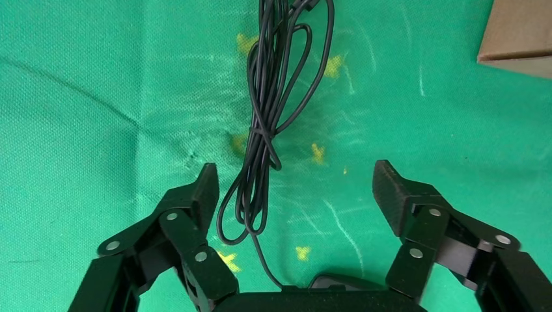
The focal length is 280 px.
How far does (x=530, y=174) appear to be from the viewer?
262mm

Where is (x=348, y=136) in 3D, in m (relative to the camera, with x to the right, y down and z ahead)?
(0.051, -0.016, 0.206)

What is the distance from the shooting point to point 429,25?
0.646ft

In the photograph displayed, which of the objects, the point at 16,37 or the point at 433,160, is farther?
the point at 433,160

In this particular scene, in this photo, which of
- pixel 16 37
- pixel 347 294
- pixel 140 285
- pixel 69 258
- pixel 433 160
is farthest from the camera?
pixel 433 160

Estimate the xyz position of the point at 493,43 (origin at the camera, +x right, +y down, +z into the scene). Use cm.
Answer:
(15.2, -8.1, 19.8)

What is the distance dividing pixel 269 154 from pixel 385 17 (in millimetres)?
120

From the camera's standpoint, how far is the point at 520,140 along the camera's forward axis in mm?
248

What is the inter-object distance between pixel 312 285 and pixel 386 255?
0.072 meters

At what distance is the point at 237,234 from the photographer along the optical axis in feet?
0.679

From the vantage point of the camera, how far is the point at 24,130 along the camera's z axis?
6.14 inches

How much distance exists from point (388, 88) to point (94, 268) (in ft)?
0.648

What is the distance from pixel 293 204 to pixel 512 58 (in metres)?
0.178

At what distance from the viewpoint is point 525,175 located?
26.1cm

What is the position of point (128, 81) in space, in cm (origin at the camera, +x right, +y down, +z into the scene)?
(-8.5, -4.4, 16.1)

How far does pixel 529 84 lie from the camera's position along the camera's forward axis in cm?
23.3

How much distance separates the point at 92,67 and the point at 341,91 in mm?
151

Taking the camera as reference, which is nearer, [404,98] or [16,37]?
[16,37]

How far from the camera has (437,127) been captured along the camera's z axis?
22.2 cm

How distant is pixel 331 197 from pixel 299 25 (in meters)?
0.123

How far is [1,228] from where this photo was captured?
6.55 inches

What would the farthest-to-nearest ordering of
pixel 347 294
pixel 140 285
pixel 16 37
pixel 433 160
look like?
pixel 433 160 → pixel 16 37 → pixel 140 285 → pixel 347 294

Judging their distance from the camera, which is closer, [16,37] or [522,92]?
[16,37]
